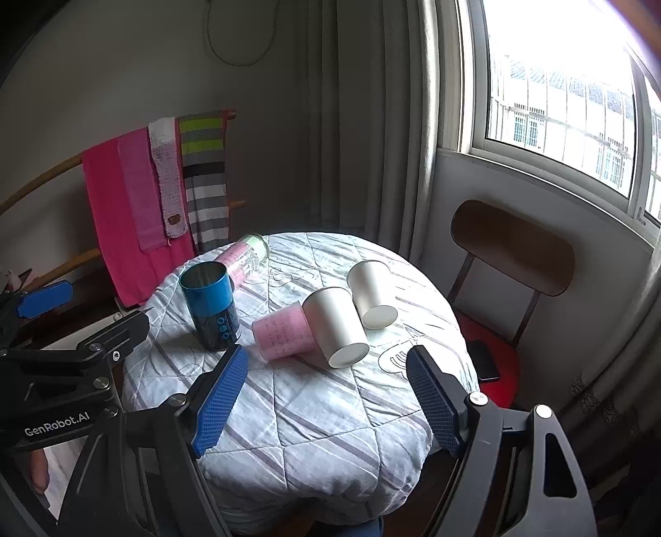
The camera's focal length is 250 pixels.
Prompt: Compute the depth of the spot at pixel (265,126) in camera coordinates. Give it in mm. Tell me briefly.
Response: Approximately 1265 millimetres.

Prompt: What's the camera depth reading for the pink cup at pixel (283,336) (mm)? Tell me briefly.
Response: The depth is 292 millimetres.

